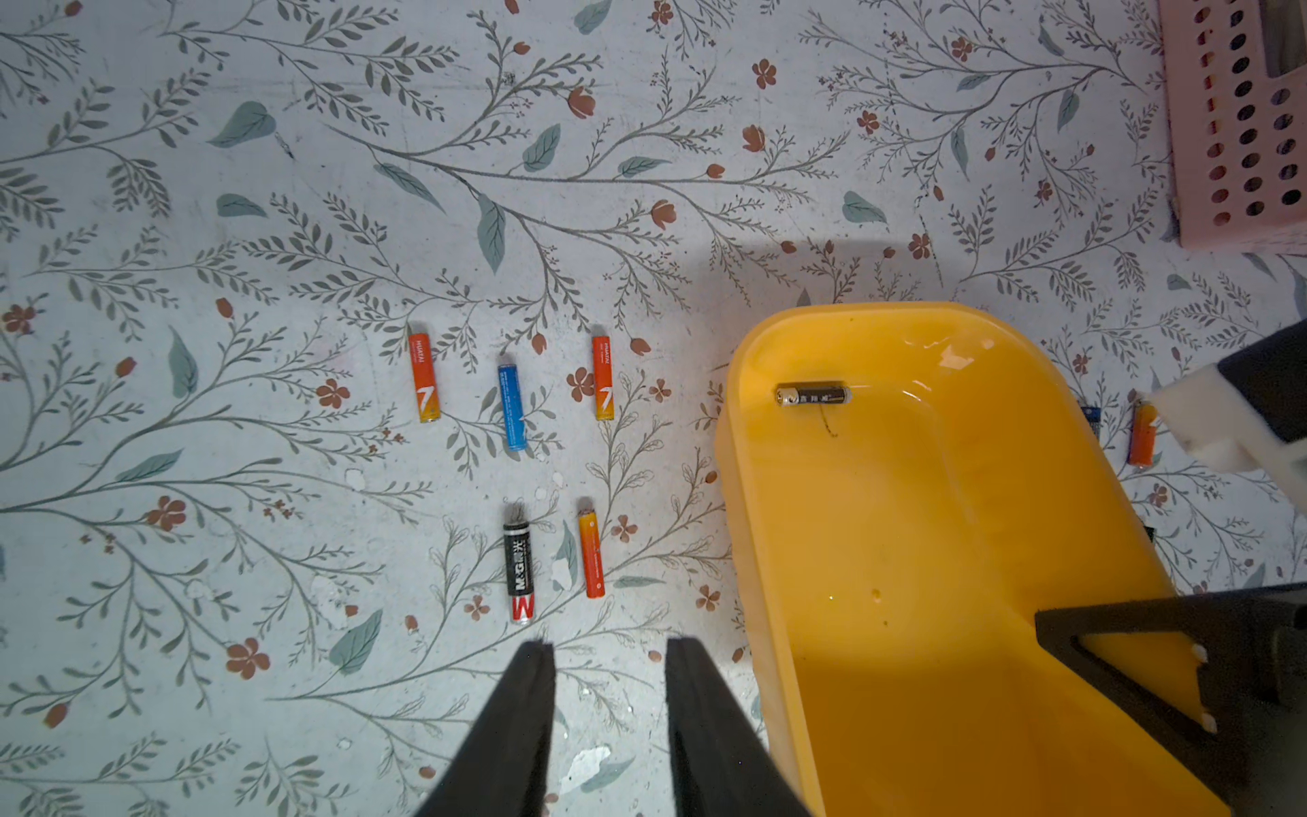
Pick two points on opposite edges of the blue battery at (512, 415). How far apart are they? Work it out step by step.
Physical span ~ 4.3 cm
Edges: (507, 364), (517, 450)
Span in the image = sqrt((517 - 507)**2 + (450 - 364)**2) = 87 px
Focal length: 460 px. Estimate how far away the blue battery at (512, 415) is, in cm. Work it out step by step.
Depth = focal length * physical span / span in the image = 460 * 4.3 / 87 = 22.7 cm
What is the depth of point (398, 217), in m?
0.24
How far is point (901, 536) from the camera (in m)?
0.26
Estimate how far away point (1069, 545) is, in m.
0.21
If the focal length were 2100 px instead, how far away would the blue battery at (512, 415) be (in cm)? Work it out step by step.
Depth = focal length * physical span / span in the image = 2100 * 4.3 / 87 = 103.8 cm
